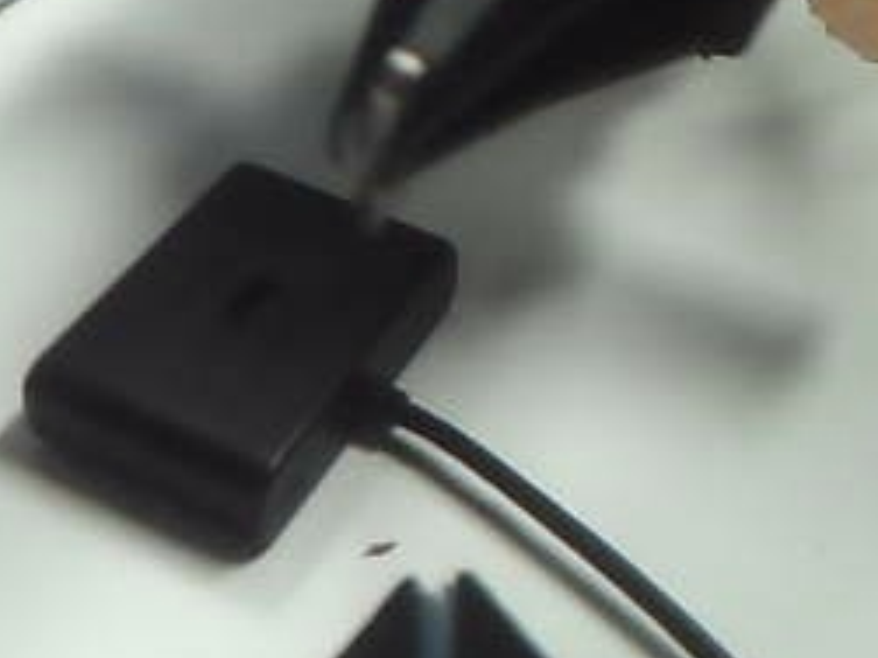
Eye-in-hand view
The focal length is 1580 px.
Is the breadth of the box at pixel (243, 351) smaller than 1.9 inches? (yes/no)
no
Please report the distance between the lens and the box at pixel (243, 351). Report lengths in inches.
~11.3 inches
